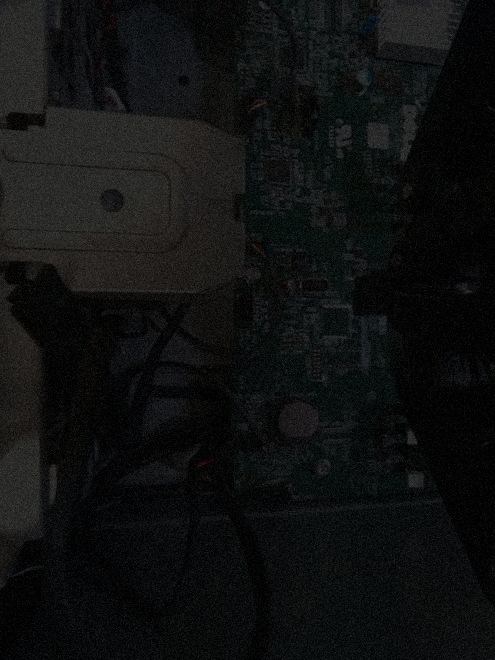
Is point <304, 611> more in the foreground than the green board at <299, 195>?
Yep
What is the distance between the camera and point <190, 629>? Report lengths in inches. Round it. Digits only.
4
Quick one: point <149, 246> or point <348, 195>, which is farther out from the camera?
point <348, 195>
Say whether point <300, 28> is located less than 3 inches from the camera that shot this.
Nope
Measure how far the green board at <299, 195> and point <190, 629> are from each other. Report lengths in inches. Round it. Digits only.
7
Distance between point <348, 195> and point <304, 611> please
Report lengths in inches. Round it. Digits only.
7
